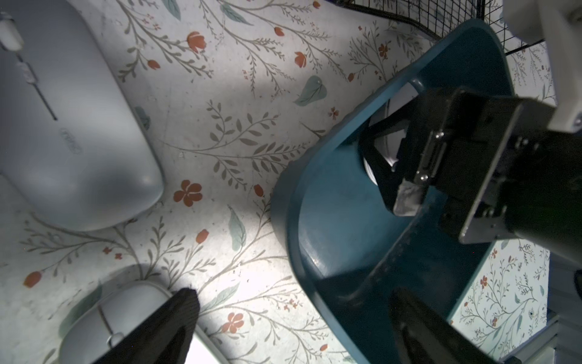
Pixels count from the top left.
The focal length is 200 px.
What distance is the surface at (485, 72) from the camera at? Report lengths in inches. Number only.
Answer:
7.2
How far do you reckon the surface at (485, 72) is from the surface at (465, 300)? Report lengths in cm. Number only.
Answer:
27.5
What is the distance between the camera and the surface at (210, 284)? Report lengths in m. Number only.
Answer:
0.143
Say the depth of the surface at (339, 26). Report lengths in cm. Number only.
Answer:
17.9
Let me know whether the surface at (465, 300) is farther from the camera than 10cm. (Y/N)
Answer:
Y
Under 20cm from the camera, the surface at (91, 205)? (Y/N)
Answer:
Y
